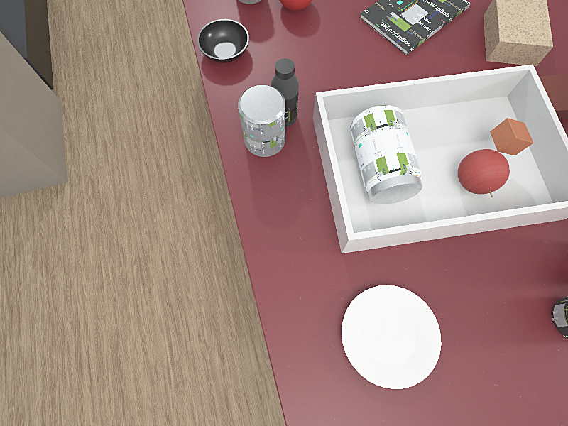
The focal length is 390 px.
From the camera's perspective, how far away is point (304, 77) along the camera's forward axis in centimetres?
74.9

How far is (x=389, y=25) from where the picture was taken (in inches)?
30.77

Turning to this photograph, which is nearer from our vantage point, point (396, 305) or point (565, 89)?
point (396, 305)

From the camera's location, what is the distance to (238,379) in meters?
1.421

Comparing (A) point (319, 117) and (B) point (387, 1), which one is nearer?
(A) point (319, 117)

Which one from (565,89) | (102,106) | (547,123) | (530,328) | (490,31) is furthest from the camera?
(102,106)

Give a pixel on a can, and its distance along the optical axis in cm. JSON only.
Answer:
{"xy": [263, 119], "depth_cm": 58.6}

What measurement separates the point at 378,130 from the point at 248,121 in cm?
20.2

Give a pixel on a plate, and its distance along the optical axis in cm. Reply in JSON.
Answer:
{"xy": [391, 336], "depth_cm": 57.7}

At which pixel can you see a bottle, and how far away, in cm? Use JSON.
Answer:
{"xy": [287, 88], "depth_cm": 61.6}

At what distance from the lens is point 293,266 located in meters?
0.619

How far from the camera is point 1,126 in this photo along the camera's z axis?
4.290 feet

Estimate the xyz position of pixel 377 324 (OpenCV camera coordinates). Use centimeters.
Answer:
(14.1, 16.8, 58.3)

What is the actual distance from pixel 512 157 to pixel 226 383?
3.934ft

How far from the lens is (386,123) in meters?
0.604

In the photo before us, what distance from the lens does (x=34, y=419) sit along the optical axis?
1.377 m

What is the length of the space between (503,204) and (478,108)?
0.631ft

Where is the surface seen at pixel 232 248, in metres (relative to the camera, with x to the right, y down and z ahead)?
(-0.213, 0.148, 1.595)

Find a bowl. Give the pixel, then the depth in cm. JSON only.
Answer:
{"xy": [223, 40], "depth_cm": 77.6}

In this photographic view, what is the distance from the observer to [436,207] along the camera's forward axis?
25.60 inches

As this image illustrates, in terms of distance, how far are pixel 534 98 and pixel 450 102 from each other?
132 mm
